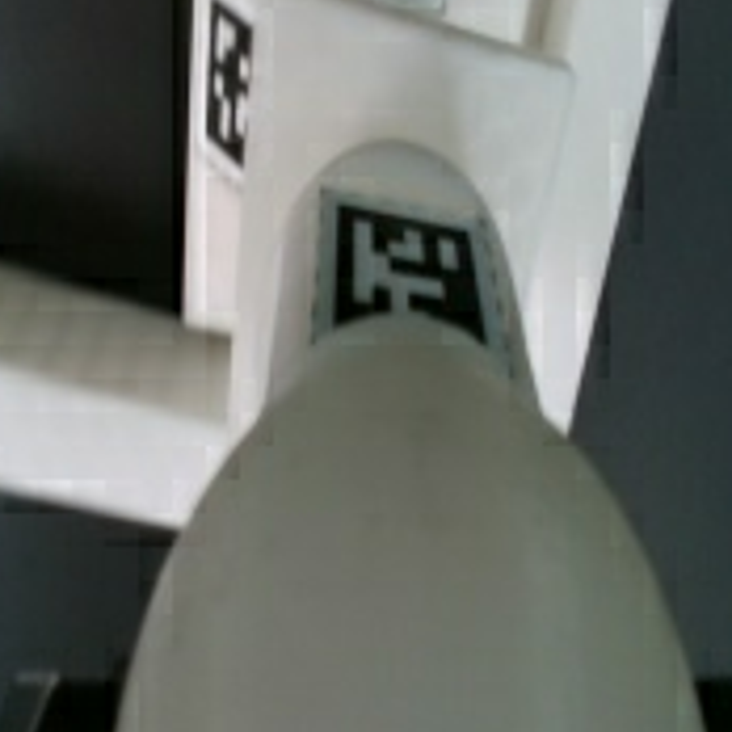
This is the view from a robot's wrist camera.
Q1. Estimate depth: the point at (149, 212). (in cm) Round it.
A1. 19 centimetres

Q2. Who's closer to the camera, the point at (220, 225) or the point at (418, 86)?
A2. The point at (418, 86)

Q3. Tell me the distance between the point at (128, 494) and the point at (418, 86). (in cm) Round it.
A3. 10 centimetres

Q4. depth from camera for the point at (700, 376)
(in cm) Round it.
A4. 21 centimetres

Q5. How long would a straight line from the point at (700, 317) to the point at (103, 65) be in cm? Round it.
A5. 18 centimetres

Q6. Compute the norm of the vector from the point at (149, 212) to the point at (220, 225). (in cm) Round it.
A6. 3 centimetres

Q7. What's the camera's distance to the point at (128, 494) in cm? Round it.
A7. 18 centimetres

